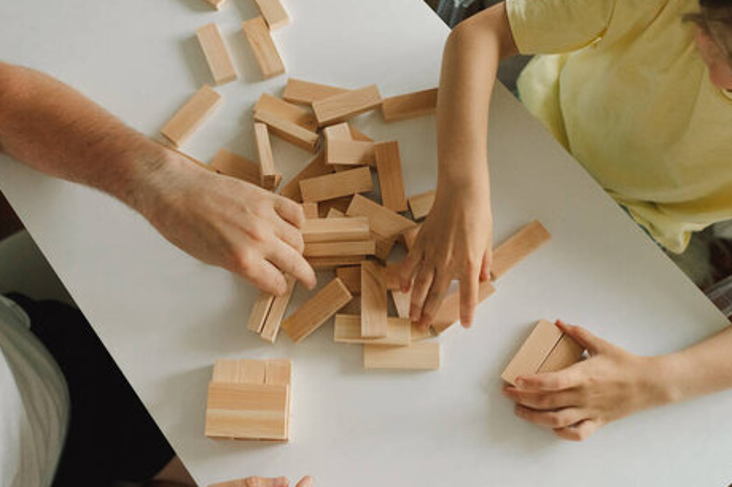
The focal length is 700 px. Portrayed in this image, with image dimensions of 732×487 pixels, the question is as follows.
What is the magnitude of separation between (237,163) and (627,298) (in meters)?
0.58

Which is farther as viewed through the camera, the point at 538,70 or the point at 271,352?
the point at 538,70

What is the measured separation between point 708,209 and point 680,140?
156 mm

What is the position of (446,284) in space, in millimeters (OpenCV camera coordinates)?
(105, 53, 924)

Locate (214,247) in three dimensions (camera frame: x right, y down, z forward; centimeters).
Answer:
(-20, 1, 91)

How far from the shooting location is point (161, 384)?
0.91 meters

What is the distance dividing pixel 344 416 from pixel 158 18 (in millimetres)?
677

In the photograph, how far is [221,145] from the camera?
3.37 feet

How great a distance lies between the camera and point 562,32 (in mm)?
1042

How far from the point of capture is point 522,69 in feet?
4.58

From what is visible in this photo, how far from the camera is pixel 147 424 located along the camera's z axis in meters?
1.16

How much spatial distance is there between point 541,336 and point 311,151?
42cm

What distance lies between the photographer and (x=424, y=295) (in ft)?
3.06

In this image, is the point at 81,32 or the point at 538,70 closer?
the point at 81,32

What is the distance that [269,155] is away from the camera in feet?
3.30

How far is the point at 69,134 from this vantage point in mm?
962

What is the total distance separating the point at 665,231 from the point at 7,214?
5.41 feet

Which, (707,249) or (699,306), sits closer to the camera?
(699,306)

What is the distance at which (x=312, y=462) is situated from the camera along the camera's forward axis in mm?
877

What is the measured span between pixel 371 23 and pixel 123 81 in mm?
392

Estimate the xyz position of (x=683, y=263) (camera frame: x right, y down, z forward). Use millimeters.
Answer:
(620, 39, 1389)
